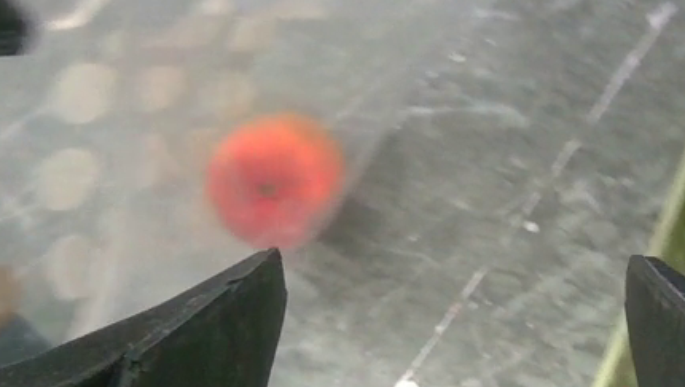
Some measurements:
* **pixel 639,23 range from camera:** 42.7 cm
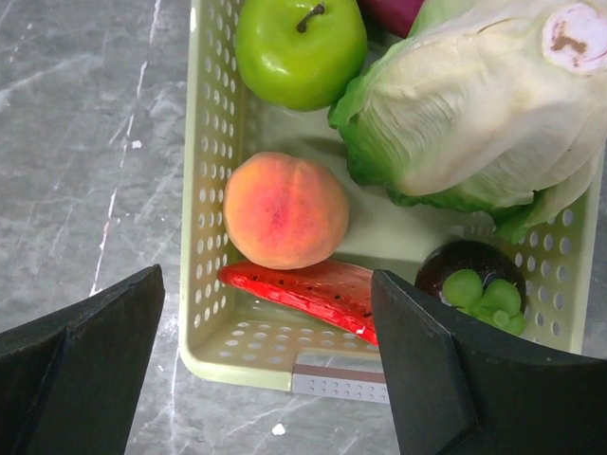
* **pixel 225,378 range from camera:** 22.6 cm
